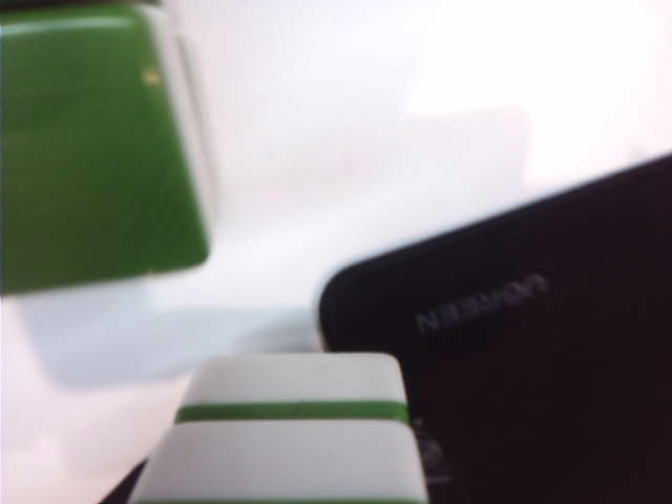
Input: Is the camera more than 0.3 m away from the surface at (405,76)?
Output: No
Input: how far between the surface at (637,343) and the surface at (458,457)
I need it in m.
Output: 0.066 m
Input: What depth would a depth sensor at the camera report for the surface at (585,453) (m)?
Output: 0.164 m
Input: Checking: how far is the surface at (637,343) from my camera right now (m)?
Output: 0.146 m
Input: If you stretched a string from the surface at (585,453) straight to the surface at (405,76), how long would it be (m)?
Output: 0.141 m
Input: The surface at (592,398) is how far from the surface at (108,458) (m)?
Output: 0.148 m
